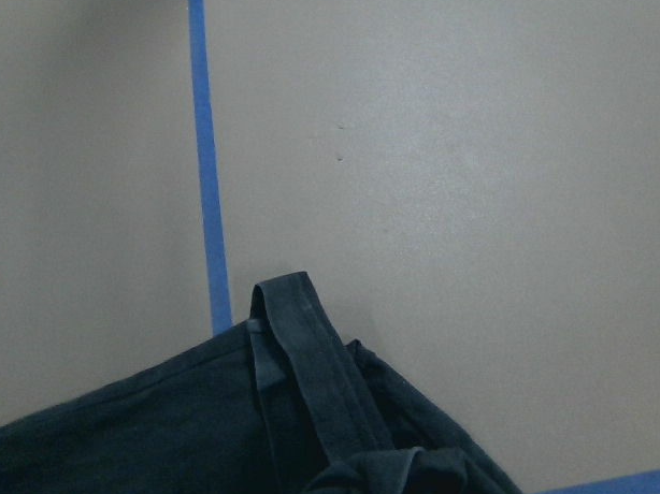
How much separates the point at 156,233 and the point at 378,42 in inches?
7.04

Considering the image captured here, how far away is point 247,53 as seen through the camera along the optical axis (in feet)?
1.01

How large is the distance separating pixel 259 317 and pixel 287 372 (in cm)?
3.0

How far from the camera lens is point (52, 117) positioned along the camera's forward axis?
29.2 cm

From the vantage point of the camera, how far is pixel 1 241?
0.862ft

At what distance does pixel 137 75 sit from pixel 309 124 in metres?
0.11

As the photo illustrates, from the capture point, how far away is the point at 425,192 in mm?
271

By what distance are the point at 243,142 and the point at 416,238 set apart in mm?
113

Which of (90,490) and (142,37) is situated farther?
(142,37)

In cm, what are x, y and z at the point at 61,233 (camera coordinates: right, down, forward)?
(-14.2, -0.7, 26.4)

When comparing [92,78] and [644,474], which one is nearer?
[644,474]

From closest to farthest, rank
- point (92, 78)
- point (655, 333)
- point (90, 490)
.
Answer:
point (90, 490) → point (655, 333) → point (92, 78)

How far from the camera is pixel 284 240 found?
0.26 m

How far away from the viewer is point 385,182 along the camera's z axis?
27.3 cm

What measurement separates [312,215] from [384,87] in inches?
3.73

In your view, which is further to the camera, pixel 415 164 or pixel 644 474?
pixel 415 164

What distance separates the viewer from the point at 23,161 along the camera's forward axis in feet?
0.92

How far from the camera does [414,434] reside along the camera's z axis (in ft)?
0.74

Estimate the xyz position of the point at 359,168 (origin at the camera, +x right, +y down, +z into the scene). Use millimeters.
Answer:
(16, -44, 277)

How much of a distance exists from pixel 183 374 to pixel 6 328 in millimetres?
92

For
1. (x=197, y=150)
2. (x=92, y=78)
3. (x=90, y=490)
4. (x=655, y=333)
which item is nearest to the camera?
(x=90, y=490)

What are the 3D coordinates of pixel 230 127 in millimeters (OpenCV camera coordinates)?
(-58, -69, 289)

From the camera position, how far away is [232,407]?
0.751ft
